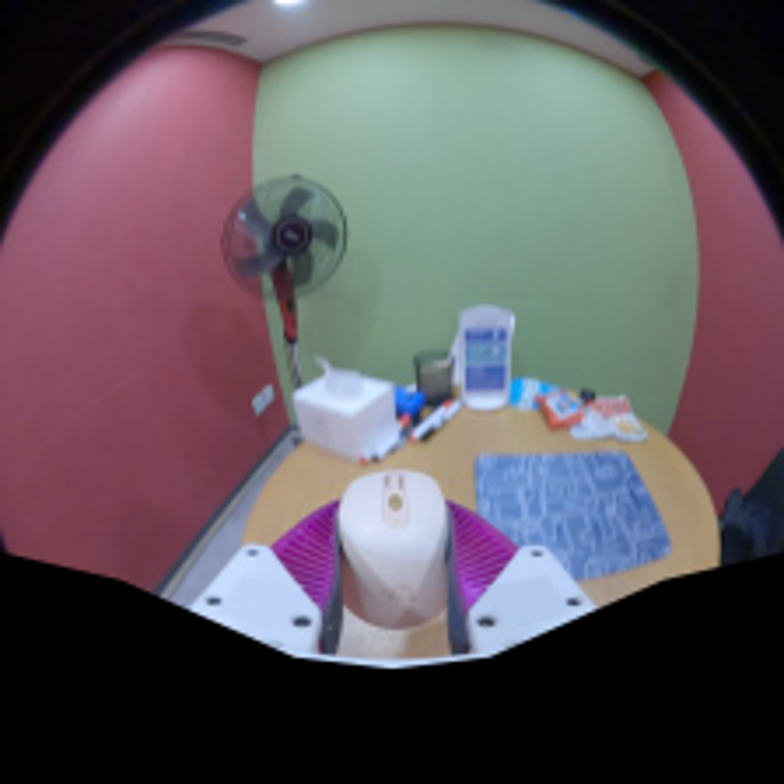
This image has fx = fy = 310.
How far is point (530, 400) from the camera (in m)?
0.638
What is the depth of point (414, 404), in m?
0.597
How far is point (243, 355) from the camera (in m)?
1.401
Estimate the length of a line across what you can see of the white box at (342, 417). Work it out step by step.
True span ≈ 17.0 cm
Edge pixels: (297, 415), (392, 421)
Span in pixels = √((392 − 297)² + (421 − 415)²) = 95 px
